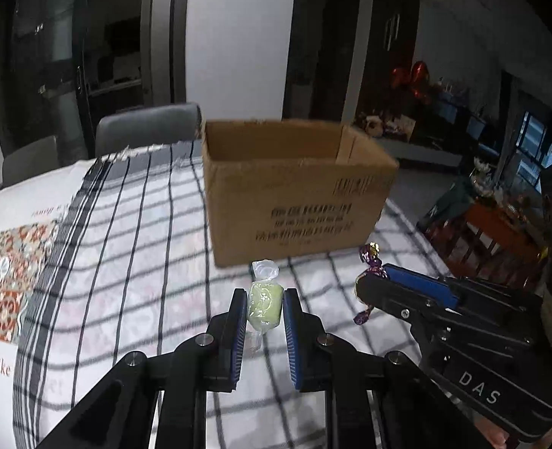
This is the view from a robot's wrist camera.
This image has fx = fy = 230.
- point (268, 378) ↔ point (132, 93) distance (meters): 3.4
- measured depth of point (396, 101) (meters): 2.2
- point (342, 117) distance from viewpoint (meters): 2.6
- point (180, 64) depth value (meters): 1.0
